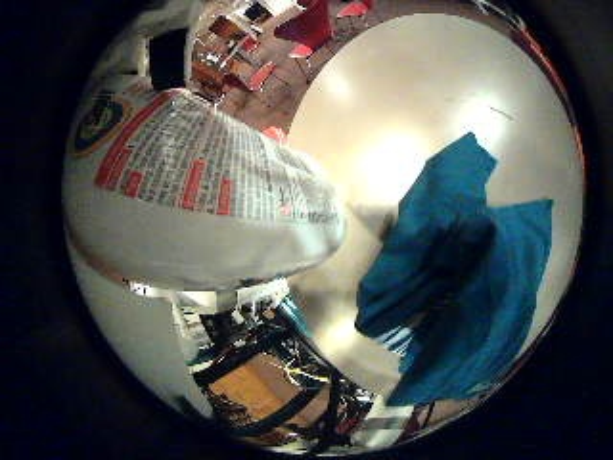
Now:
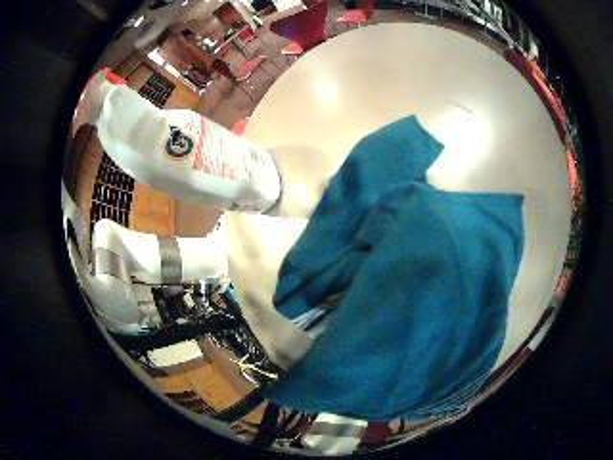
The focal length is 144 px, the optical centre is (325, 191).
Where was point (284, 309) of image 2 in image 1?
[367, 331]
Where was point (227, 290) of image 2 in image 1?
[279, 304]
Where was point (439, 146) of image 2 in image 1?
[491, 161]
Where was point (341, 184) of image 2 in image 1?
[414, 211]
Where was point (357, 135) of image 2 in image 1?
[415, 151]
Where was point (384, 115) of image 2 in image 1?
[437, 127]
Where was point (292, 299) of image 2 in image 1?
[376, 323]
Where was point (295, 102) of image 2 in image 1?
[337, 115]
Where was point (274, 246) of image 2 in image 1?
[342, 270]
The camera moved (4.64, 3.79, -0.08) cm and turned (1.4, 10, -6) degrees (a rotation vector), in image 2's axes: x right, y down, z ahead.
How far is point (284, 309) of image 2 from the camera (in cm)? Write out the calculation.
In image 1: (367, 331)
Lens distortion: too large to triangulate
Depth by eye: about 10.4 cm
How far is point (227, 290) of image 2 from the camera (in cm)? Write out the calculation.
In image 1: (279, 304)
Lens distortion: too large to triangulate
Depth by eye: about 27.5 cm
